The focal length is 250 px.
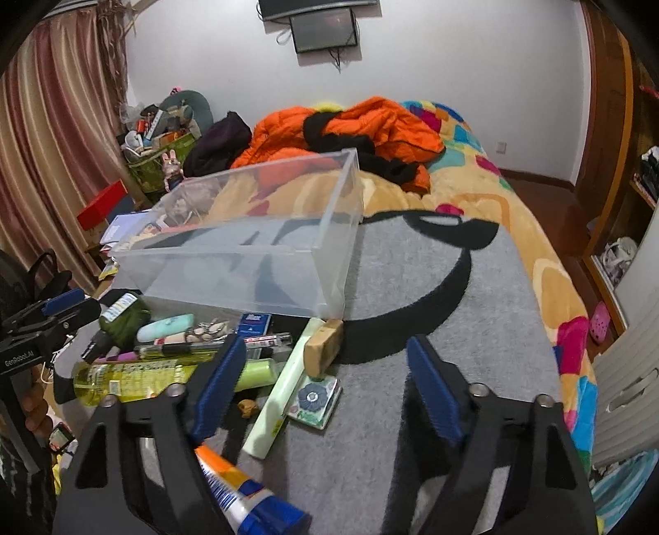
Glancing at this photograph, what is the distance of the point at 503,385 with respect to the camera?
12.9 centimetres

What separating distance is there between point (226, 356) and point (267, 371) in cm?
7.4

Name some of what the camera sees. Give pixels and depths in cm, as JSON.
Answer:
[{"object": "tan block", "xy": [325, 344], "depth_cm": 14.7}]

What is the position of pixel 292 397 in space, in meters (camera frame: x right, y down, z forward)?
(-0.020, 0.079, 0.148)

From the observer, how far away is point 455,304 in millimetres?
178

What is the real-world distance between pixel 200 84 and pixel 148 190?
0.933 meters

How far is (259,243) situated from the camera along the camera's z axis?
0.920ft

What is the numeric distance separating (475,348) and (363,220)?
17.7 cm

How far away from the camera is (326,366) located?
0.153 metres

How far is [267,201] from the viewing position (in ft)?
0.994

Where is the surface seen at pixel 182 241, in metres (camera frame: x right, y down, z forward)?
(-0.208, -0.046, 0.330)

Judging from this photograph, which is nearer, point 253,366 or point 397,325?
point 253,366

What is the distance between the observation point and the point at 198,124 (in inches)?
57.82

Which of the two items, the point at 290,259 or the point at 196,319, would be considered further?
the point at 196,319

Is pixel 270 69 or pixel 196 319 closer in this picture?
pixel 196 319

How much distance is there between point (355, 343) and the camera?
0.178 metres

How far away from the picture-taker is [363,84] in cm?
133.8

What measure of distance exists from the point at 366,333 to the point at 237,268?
0.339 ft
